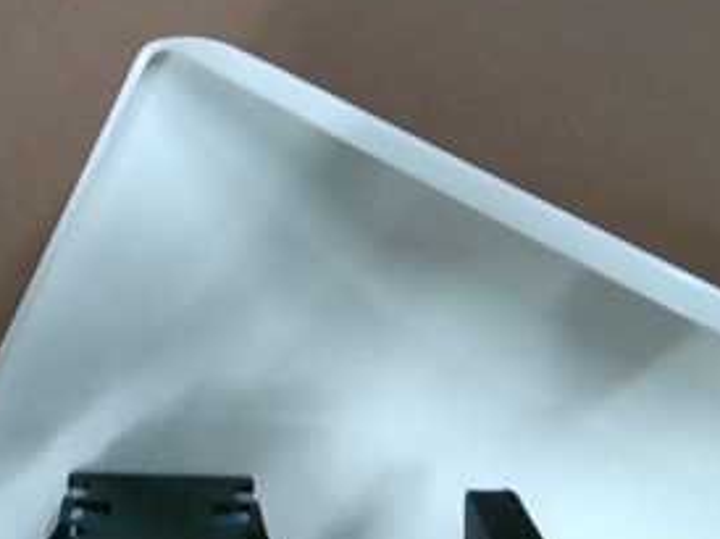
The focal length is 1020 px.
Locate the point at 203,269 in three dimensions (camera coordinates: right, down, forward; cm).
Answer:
(-3.9, 0.0, 24.9)

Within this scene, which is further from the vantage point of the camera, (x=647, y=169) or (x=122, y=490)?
(x=647, y=169)

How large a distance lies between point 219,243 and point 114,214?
0.03m

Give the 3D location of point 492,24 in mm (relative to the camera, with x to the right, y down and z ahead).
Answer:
(32, -61, 252)

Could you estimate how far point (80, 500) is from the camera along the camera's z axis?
220 millimetres

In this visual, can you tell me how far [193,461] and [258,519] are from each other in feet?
0.15

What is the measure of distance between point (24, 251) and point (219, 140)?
5.5 centimetres

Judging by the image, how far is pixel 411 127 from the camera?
0.25 meters

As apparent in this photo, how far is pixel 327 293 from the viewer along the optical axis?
0.26 m

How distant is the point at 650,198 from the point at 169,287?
12.6 centimetres

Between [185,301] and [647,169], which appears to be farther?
[647,169]

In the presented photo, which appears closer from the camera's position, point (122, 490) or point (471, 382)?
point (122, 490)

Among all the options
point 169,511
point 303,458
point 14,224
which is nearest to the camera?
point 169,511

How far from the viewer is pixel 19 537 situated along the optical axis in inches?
10.11

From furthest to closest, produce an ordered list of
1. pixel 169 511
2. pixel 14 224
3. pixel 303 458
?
pixel 303 458 → pixel 14 224 → pixel 169 511

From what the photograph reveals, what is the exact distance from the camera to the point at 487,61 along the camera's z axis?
25.4 cm

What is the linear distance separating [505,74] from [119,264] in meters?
0.11

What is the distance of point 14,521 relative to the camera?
0.840 ft

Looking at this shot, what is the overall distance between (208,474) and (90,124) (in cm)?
9.3

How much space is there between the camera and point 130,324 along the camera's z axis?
25.0 centimetres

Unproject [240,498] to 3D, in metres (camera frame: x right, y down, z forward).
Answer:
(-0.027, 0.050, 0.229)

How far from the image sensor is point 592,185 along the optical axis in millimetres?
269

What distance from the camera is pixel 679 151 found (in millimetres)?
271
